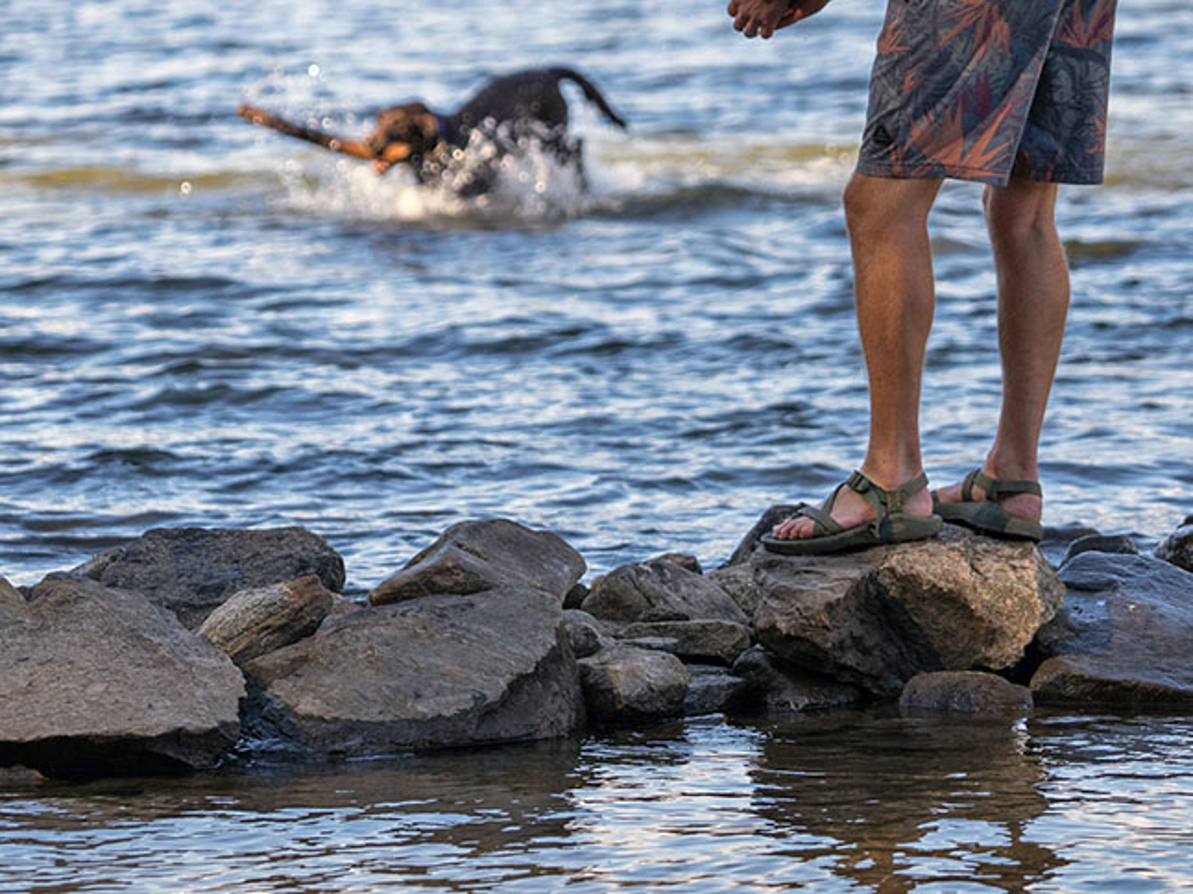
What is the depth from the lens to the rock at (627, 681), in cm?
1184.4
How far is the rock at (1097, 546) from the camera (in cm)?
1409.4
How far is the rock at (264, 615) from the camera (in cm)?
1220.3
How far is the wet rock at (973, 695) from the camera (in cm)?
1191.4
